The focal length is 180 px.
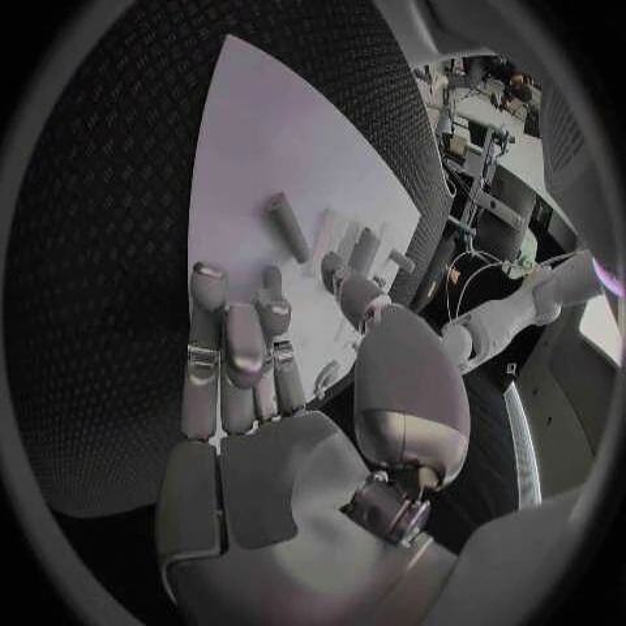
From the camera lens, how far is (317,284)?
19.2 cm

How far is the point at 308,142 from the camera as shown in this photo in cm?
10.5

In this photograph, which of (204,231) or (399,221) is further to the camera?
(399,221)

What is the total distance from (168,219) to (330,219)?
132mm

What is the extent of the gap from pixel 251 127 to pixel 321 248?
4.21 inches

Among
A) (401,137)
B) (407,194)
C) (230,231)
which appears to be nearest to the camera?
(230,231)

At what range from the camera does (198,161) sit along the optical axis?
71 mm

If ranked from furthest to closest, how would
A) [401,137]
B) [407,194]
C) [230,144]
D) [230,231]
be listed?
[407,194] → [401,137] → [230,231] → [230,144]

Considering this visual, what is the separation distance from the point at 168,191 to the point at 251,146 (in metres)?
0.053

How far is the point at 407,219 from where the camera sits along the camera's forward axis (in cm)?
27.1

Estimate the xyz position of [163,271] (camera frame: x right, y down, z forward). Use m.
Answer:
(-0.093, -0.021, 0.089)

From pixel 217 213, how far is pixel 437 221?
0.592 meters

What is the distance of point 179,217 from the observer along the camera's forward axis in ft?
0.268

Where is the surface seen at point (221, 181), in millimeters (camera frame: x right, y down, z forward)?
(-52, -62, 85)

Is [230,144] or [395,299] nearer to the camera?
[230,144]

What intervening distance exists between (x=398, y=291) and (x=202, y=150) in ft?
1.589

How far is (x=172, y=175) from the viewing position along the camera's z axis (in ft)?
0.223

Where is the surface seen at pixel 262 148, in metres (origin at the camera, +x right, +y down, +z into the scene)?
(-0.029, -0.083, 0.090)

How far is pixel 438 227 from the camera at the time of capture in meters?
0.475

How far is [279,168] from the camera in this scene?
0.341 ft

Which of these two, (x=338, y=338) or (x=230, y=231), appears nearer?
(x=230, y=231)

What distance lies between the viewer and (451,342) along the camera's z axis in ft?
1.054

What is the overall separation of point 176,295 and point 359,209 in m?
0.183
